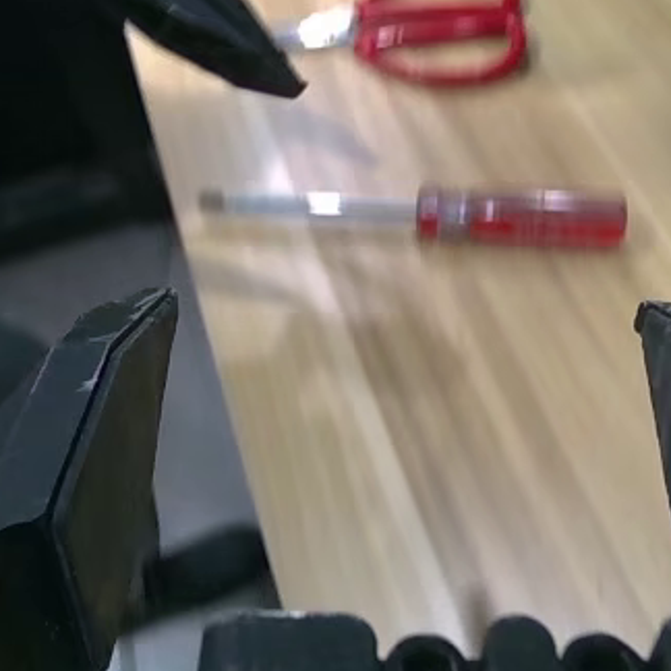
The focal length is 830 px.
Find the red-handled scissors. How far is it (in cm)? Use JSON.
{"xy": [380, 25], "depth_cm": 42.9}
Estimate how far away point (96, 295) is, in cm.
112.3
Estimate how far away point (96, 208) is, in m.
1.109
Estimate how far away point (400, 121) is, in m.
0.396
